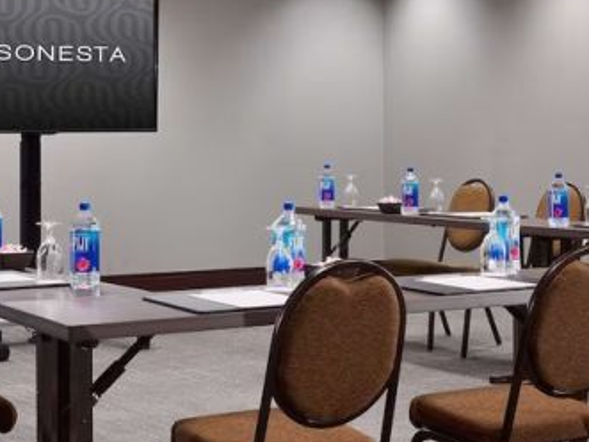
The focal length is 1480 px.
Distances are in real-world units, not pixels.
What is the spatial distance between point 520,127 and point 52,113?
3484 mm

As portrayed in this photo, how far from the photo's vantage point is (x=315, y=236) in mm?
11008

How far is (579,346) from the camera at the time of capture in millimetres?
3613

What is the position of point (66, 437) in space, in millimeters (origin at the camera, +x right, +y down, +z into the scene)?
(-539, 512, 3513)

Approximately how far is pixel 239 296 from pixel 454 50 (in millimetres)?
6697

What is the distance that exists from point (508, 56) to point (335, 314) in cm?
684

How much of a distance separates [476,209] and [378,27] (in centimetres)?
334

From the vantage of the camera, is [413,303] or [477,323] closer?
[413,303]

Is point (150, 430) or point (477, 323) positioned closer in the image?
point (150, 430)

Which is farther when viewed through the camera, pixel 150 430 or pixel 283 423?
pixel 150 430

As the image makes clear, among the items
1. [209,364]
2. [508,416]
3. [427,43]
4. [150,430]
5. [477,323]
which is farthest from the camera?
[427,43]

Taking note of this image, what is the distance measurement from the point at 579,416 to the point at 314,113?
7.11 metres

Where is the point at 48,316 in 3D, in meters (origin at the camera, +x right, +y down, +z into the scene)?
(-0.57, 0.22, 3.44)

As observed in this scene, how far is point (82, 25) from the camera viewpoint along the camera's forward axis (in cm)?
750

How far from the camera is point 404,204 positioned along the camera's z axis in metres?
7.96

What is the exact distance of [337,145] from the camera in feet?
35.5

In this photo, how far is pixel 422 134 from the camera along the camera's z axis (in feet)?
34.8

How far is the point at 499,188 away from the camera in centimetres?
991

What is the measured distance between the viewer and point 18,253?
462 centimetres

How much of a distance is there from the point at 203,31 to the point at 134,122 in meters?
2.68

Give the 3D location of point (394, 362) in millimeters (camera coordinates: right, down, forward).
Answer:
(226, 320, 3359)

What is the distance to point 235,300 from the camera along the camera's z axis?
375 centimetres

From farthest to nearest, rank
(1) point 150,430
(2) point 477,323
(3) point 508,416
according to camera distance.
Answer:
(2) point 477,323 > (1) point 150,430 > (3) point 508,416
